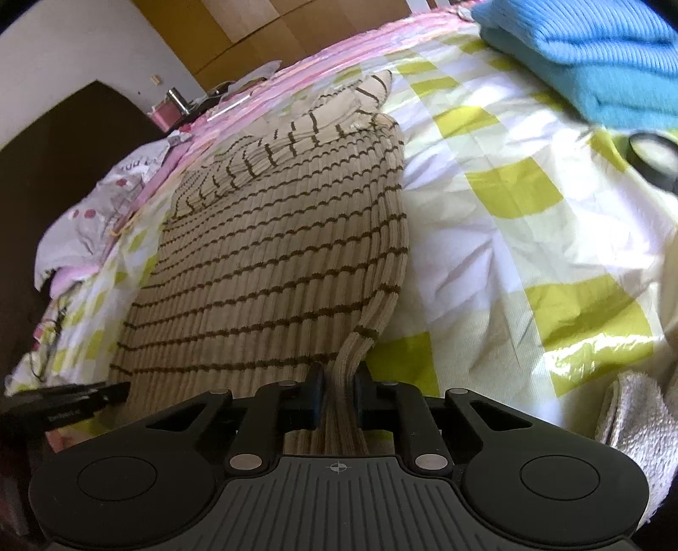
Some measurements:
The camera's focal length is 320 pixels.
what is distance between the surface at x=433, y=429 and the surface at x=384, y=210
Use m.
around 0.160m
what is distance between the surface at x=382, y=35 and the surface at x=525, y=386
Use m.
around 1.018m
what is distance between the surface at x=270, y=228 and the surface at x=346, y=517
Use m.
around 0.228m
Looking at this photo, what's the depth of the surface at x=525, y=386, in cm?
around 11.3cm
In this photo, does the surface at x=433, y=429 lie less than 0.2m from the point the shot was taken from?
yes
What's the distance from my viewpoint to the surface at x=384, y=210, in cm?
around 20.2cm
